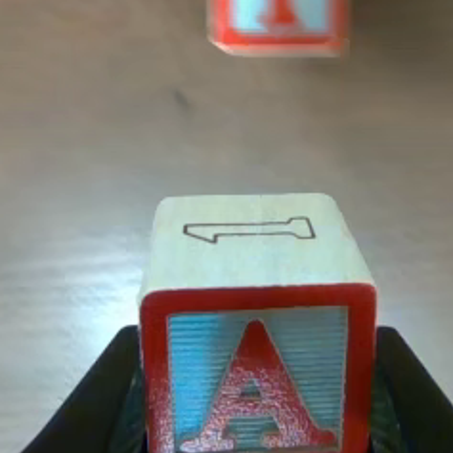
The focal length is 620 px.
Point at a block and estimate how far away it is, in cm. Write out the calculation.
Position in the image: (258, 291)
Edges: (142, 338), (373, 338)
Span in pixels = 373 - 142 = 231 px
Real span ~ 2.8 cm
Distance from the camera = focal length * real span / span in pixels = 620 * 2.8 / 231 = 7.5 cm
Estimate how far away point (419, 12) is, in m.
0.169
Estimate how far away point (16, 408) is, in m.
0.193
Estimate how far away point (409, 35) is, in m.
0.170
